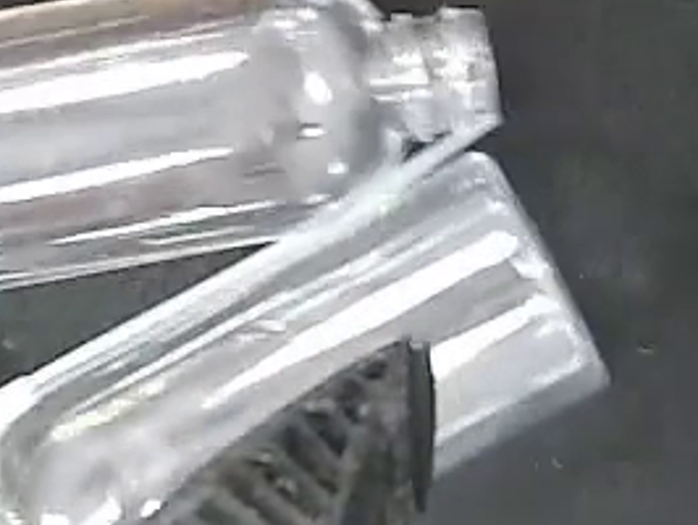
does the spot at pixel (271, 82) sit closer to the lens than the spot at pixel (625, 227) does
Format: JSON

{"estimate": true}

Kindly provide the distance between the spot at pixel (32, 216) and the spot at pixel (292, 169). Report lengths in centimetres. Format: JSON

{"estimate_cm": 3.8}

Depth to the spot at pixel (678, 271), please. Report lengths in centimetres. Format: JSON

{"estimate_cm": 19.8}

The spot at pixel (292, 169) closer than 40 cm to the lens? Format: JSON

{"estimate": true}

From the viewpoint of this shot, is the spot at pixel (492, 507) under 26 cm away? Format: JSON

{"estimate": true}

